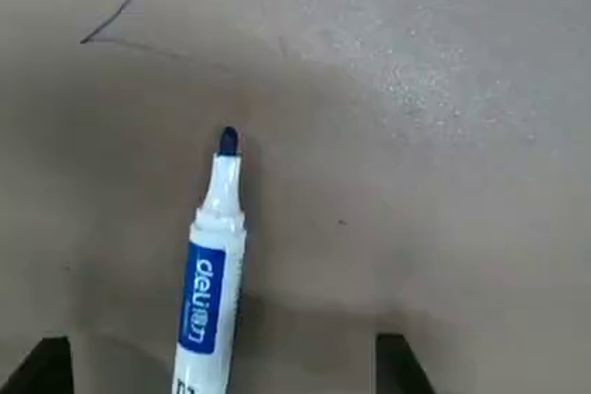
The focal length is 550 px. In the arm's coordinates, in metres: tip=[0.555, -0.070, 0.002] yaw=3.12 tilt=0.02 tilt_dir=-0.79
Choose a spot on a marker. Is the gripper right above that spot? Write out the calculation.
Marker: pixel (203, 291)
Where the gripper would land: (228, 342)
Gap right in the image ≈ -0.005 m
Gap up in the image ≈ 0.020 m
Image right, in the arm's axes = (cos(yaw), sin(yaw)) = (cos(3.12), sin(3.12)) = (-1.000, 0.022)
Image up, in the arm's axes = (-sin(yaw), cos(yaw)) = (-0.022, -1.000)
Move = gap right × image right + gap up × image up = -0.005 × (-1.000, 0.022) + 0.020 × (-0.022, -1.000) = (0.005, -0.020) m
Target = tip + move = (0.555, -0.070) + (0.005, -0.020) = (0.560, -0.090) m
Length of the move = √(0.005² + (-0.020)²) = 0.021 m
Lined up (within 0.02 m)? 0.021 ≥ 0.02, so no
